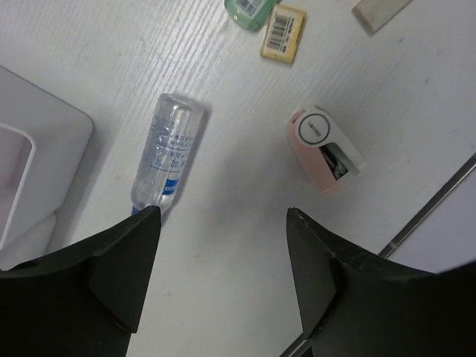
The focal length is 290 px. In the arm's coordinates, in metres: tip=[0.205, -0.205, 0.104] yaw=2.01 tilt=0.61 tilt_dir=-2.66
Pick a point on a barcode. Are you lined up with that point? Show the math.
Barcode: pixel (281, 27)
Spot straight below the gripper: (230, 170)
Error right in the picture ~ 0.034 m
Error up in the picture ~ 0.101 m
Picture right, in the arm's axes = (cos(yaw), sin(yaw)) = (cos(2.01), sin(2.01)) = (-0.425, 0.905)
Picture up, in the arm's axes = (-sin(yaw), cos(yaw)) = (-0.905, -0.425)
Move = error right * picture right + error up * picture up = 0.034 * (-0.425, 0.905) + 0.101 * (-0.905, -0.425) = (-0.106, -0.012) m
Goal = tip + move = (0.205, -0.205) + (-0.106, -0.012) = (0.099, -0.217) m
Distance to move = sqrt((-0.106)**2 + (-0.012)**2) = 0.107 m
Lined up (within 0.02 m)? 0.107 >= 0.02, so no
